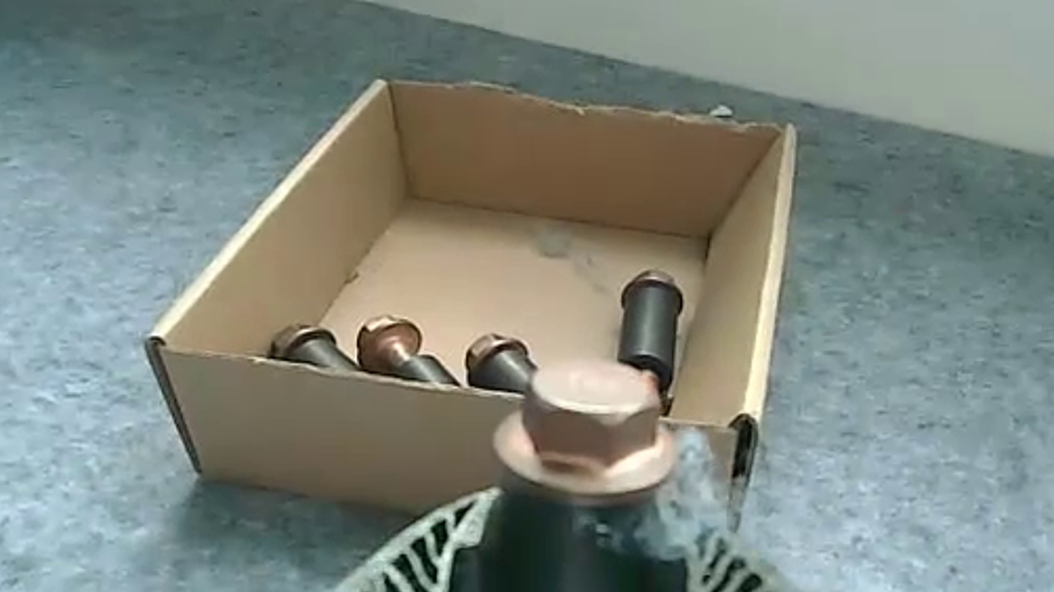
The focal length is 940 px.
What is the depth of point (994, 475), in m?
0.277
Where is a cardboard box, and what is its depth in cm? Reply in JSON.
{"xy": [467, 210], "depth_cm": 36.9}
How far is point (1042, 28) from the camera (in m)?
0.403
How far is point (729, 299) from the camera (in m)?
0.285
